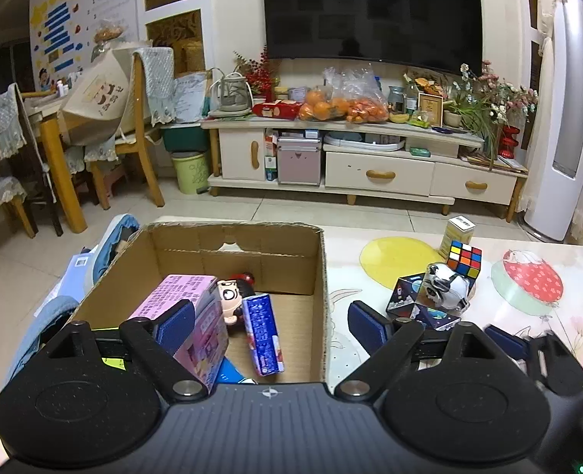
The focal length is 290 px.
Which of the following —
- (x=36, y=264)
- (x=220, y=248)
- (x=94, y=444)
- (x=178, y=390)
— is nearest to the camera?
(x=94, y=444)

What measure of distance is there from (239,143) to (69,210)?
1.00 meters

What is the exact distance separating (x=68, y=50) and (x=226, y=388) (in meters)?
2.90

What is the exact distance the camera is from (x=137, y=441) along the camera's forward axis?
3.9cm

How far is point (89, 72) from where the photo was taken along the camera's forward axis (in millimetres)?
967

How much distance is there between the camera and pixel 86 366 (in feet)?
0.18

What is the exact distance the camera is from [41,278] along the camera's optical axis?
3.103 feet

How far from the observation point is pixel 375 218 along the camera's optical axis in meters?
1.27

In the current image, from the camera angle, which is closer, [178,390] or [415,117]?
[178,390]

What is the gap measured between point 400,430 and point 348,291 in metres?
0.30

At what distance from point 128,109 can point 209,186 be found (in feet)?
2.12

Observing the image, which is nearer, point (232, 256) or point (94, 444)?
point (94, 444)

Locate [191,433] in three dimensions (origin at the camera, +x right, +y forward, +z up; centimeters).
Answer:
(-1.9, 4.5, -3.9)

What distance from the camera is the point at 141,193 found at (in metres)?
1.68

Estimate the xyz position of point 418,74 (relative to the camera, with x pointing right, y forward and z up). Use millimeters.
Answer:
(672, 1227, 839)

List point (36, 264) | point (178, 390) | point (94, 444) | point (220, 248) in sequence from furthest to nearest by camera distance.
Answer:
point (36, 264) → point (220, 248) → point (178, 390) → point (94, 444)

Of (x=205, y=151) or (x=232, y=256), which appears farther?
(x=205, y=151)

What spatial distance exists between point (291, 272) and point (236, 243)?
0.07m

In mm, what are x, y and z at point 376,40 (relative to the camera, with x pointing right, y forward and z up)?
(427, 1108, 938)

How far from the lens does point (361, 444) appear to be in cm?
4.4

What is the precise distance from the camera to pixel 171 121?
147.4 centimetres

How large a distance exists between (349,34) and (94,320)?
1.47m

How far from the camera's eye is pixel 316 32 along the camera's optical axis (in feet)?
3.80
